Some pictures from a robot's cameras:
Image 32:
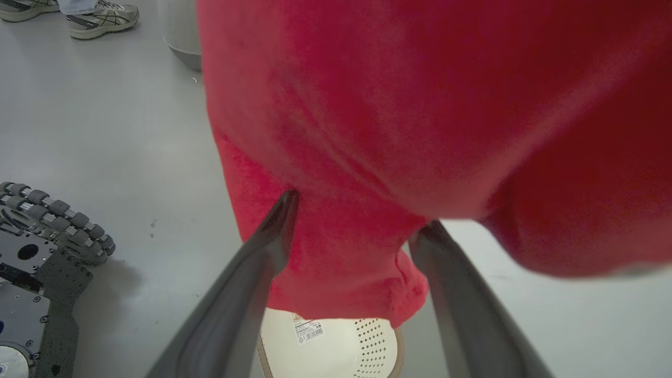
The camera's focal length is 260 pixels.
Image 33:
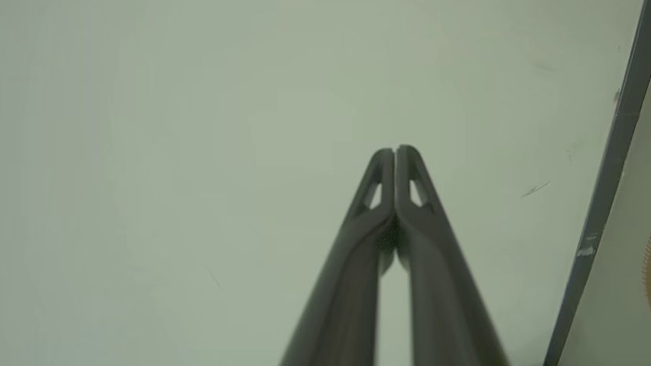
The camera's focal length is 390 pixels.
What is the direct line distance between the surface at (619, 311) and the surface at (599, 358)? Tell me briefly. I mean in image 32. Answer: It's about 0.082 meters.
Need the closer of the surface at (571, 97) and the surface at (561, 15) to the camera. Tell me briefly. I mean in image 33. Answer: The surface at (561, 15), by the look of it.
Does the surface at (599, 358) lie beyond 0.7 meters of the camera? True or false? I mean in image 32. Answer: False.
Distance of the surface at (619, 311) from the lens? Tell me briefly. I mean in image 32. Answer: About 0.350 meters.
